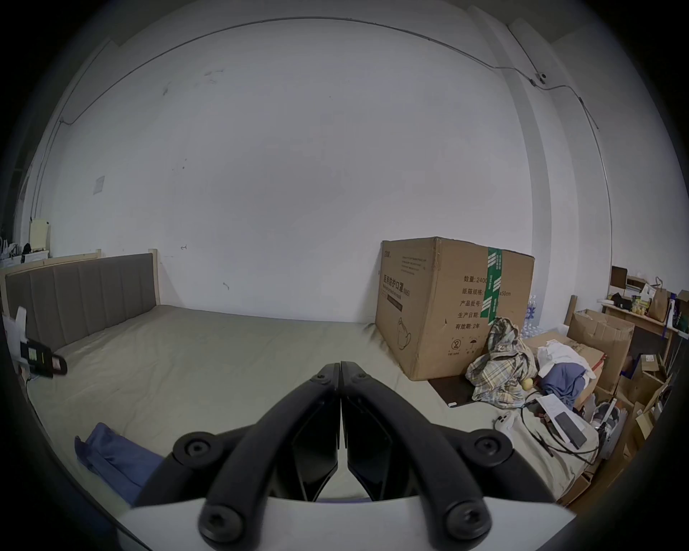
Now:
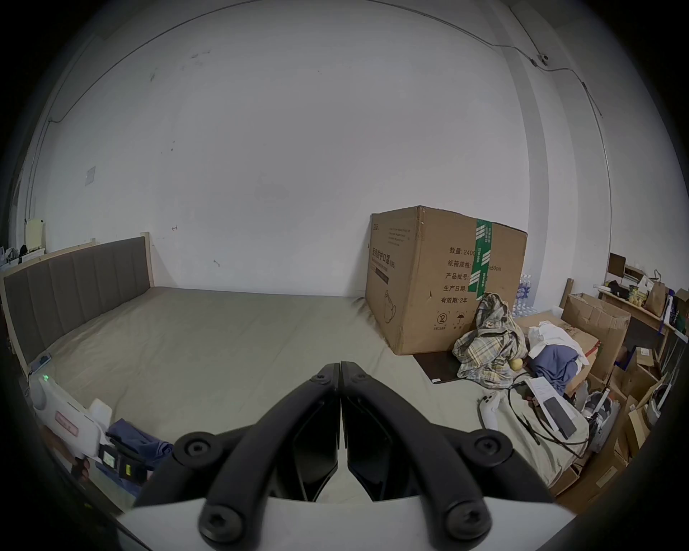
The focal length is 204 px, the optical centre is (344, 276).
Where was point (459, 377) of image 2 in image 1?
[473, 400]
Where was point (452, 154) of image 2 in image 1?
[459, 180]
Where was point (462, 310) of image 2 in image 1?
[475, 335]
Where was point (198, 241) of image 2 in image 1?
[208, 263]
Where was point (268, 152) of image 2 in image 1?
[281, 177]
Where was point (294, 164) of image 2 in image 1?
[306, 189]
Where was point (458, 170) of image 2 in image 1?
[465, 196]
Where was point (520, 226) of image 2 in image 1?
[526, 250]
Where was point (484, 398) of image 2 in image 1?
[499, 418]
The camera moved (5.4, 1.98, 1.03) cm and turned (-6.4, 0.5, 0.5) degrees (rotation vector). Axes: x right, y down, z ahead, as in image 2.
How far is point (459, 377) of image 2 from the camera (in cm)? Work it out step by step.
Match in image 1: (473, 400)
Lens distortion: too large to triangulate
Depth by eye ≈ 52.2 cm
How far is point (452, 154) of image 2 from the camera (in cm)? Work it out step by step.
Match in image 1: (459, 180)
Lens distortion: too large to triangulate
Depth by eye ≈ 106.5 cm
